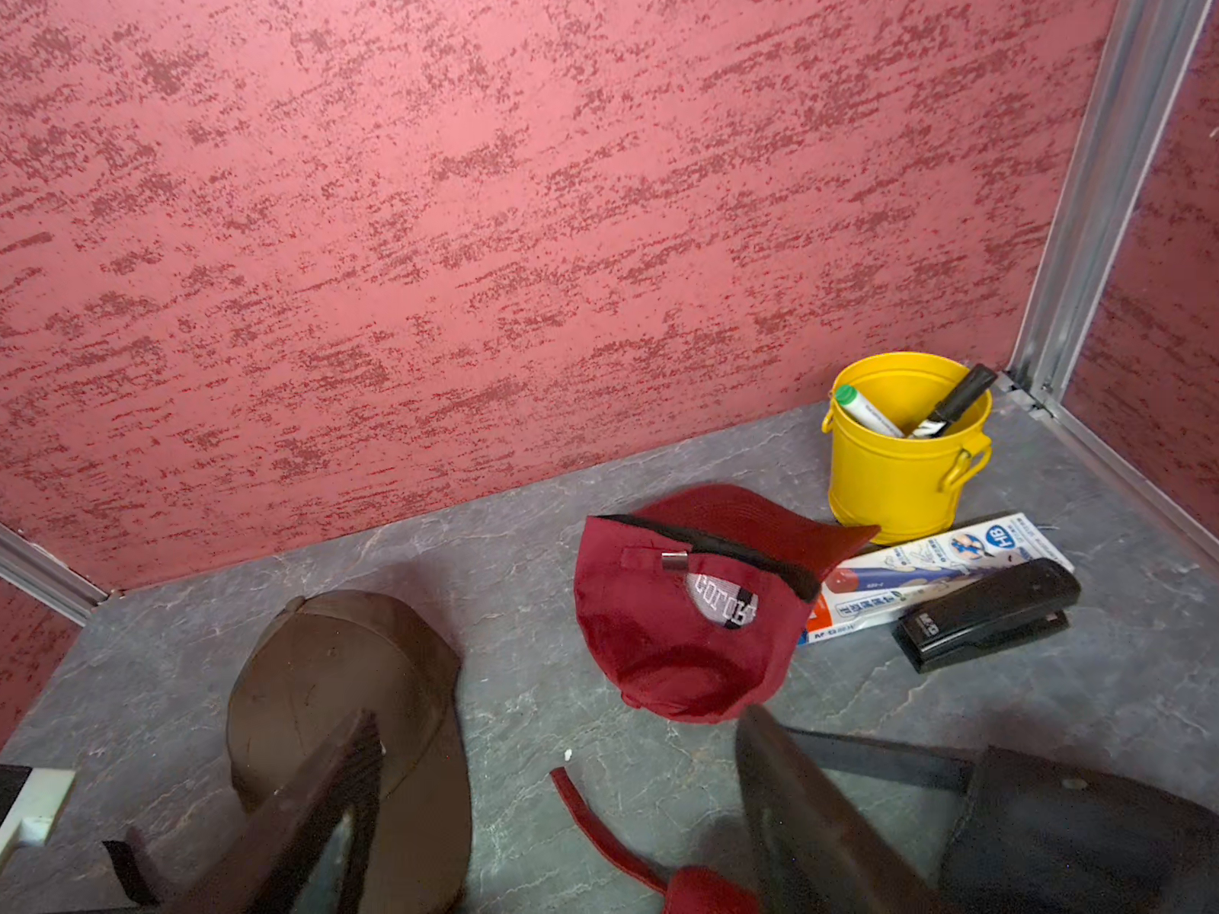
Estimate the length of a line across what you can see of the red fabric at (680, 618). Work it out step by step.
Real size ≈ 12.4 cm
Edge pixels: (649, 709), (703, 553)
Size in pixels = √((703 - 649)² + (709 - 553)²) = 165 px
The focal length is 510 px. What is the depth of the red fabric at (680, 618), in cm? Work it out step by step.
Distance from the camera = focal length × real size / size in pixels = 510 × 12.4 / 165 = 38.3 cm
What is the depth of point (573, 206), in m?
0.413
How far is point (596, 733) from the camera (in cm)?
39.6
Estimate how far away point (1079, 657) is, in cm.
33.3
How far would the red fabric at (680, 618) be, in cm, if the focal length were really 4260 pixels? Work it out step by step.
Distance from the camera = focal length × real size / size in pixels = 4260 × 12.4 / 165 = 320.1 cm
